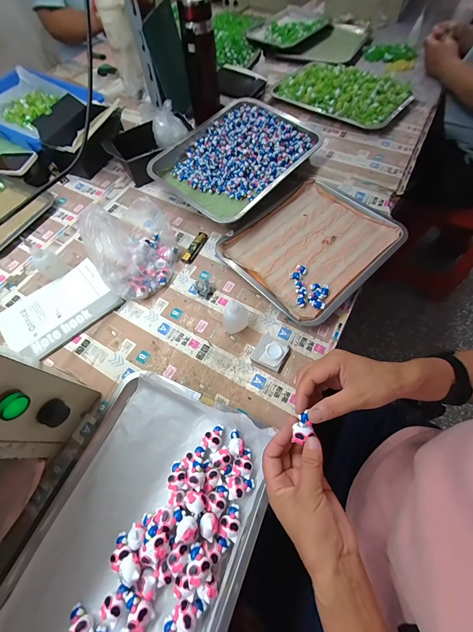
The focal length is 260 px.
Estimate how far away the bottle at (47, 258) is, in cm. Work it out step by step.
Edges: (21, 237), (66, 273)
Real size ≈ 11.0 cm
Size in the image = sqrt((66 - 21)^2 + (273 - 237)^2) = 58 px
Distance from the camera = focal length * real size / size in the image = 260 * 11.0 / 58 = 49.3 cm
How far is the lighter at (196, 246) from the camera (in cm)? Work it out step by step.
Edges: (205, 233), (184, 263)
Real size ≈ 7.7 cm
Size in the image = sqrt((205 - 184)^2 + (263 - 233)^2) = 37 px
Distance from the camera = focal length * real size / size in the image = 260 * 7.7 / 37 = 54.1 cm
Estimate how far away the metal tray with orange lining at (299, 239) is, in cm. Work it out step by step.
Edges: (264, 297), (359, 203)
Real size ≈ 27.3 cm
Size in the image = sqrt((359 - 264)^2 + (297 - 203)^2) = 134 px
Distance from the camera = focal length * real size / size in the image = 260 * 27.3 / 134 = 53.0 cm
